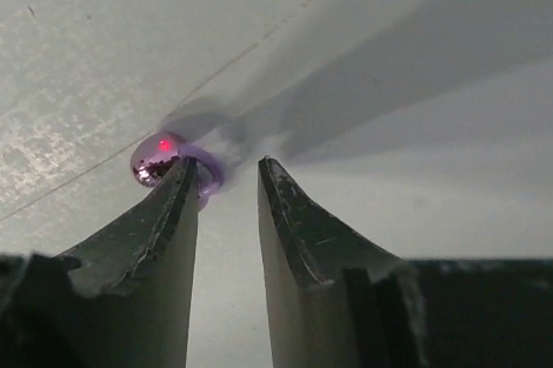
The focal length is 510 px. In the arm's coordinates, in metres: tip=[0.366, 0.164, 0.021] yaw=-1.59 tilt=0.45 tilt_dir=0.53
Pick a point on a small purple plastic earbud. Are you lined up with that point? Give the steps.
Small purple plastic earbud: pixel (160, 151)
Where the gripper would land: (233, 153)
Gap right in the image: about -0.024 m
Gap up in the image: about -0.002 m
Image right, in the arm's axes = (cos(yaw), sin(yaw)) = (cos(-1.59), sin(-1.59)) = (-0.019, -1.000)
Image up, in the arm's axes = (-sin(yaw), cos(yaw)) = (1.000, -0.019)
Move = gap right * image right + gap up * image up = -0.024 * (-0.019, -1.000) + (-0.002) * (1.000, -0.019) = (-0.002, 0.024) m
New position = tip + move = (0.366, 0.164) + (-0.002, 0.024) = (0.364, 0.188) m
Length of the move = sqrt((-0.002)^2 + 0.024^2) = 0.024 m
Lined up (within 0.02 m)? 0.024 >= 0.02, so no
